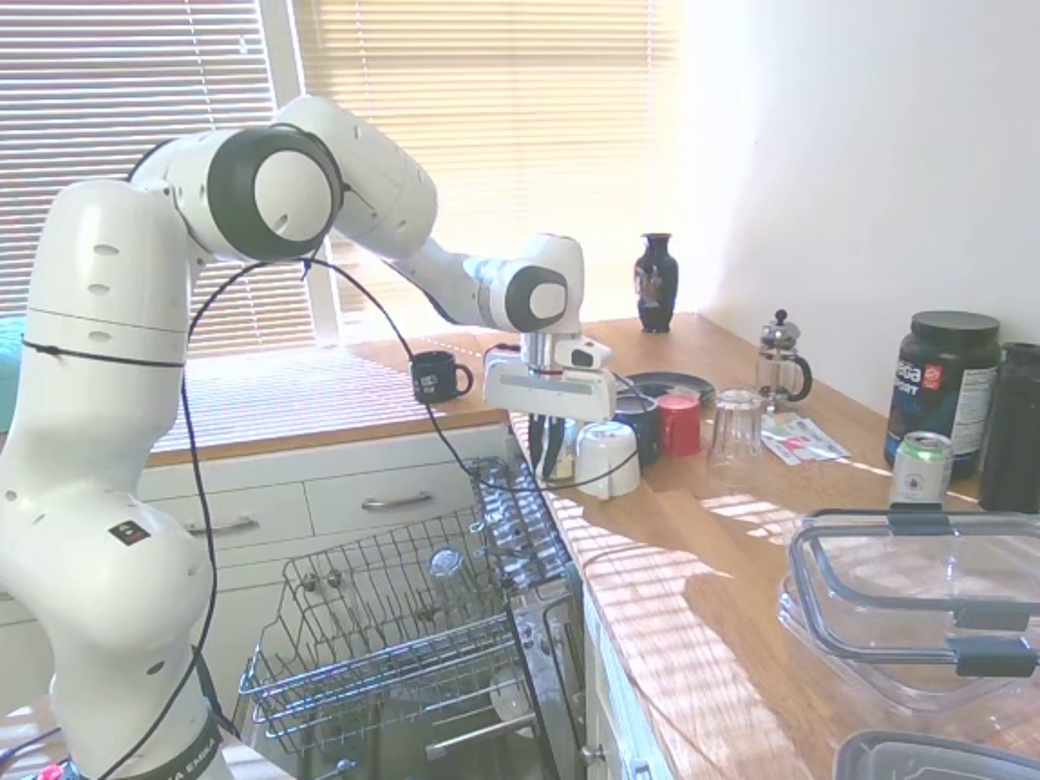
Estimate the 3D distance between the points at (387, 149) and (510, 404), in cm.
45.0
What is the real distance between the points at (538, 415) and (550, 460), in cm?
7.1
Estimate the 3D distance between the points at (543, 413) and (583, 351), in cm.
12.2
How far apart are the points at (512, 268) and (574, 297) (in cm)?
11.7
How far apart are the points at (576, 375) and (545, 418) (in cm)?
9.7
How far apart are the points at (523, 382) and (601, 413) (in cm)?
12.6
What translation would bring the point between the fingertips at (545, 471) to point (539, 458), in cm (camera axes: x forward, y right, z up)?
-1.5, -0.8, 2.0
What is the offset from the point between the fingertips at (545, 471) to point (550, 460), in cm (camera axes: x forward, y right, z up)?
-2.1, 0.8, 1.7
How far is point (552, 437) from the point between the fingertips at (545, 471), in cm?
6.3
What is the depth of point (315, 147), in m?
0.573
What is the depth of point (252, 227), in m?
0.542
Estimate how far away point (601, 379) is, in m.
0.978
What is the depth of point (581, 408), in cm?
100.8
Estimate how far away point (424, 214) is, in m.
0.724
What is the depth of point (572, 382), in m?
1.006
